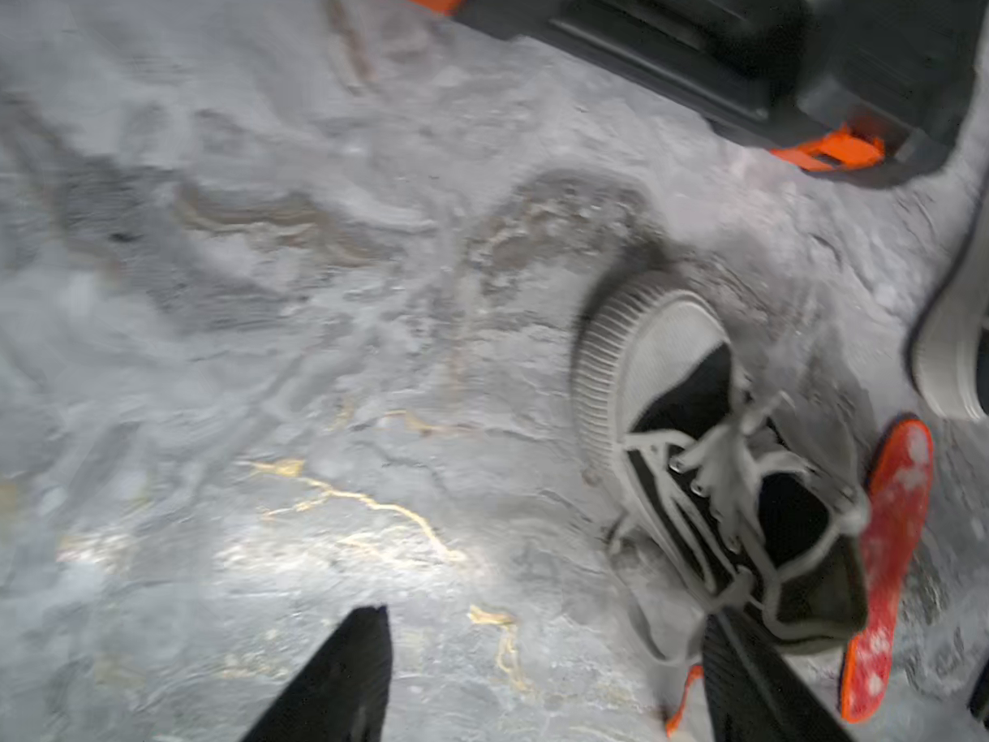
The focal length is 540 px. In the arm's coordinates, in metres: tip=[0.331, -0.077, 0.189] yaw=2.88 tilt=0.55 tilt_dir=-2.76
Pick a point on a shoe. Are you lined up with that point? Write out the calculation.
Shoe: at (753, 520)
Going straight down, the gripper lands at: (381, 395)
Gap right in the picture ~ 0.153 m
Gap up in the picture ~ -0.055 m
Picture right, in the arm's axes = (cos(yaw), sin(yaw)) = (cos(2.88), sin(2.88)) = (-0.966, 0.259)
Picture up, in the arm's axes = (-sin(yaw), cos(yaw)) = (-0.259, -0.966)
Move = gap right * picture right + gap up * picture up = 0.153 * (-0.966, 0.259) + (-0.055) * (-0.259, -0.966) = (-0.134, 0.093) m
Target = tip + move = (0.331, -0.077) + (-0.134, 0.093) = (0.197, 0.016) m
Distance to move = sqrt((-0.134)**2 + 0.093**2) = 0.163 m
Lined up (within 0.02 m)? 0.163 >= 0.02, so no
